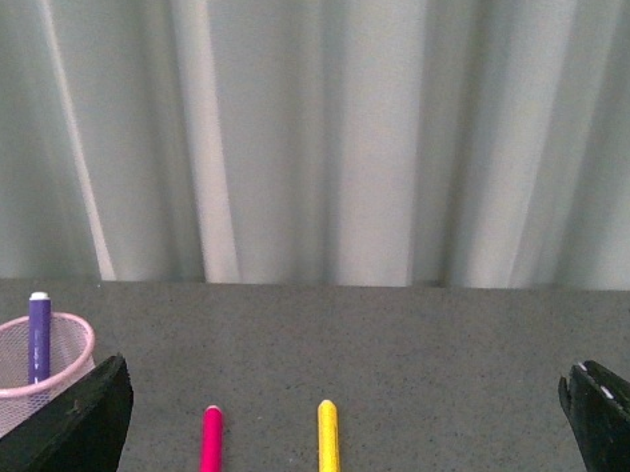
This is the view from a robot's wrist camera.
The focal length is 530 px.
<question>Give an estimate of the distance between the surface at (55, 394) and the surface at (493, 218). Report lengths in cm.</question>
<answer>49.1 cm</answer>
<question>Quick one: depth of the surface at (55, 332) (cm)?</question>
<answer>41.7 cm</answer>
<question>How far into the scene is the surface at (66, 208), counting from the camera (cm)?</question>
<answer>66.9 cm</answer>
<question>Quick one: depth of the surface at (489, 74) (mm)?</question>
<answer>574 mm</answer>
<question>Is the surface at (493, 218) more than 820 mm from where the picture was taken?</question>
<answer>No</answer>
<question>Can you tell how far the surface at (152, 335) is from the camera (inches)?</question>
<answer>22.1 in</answer>
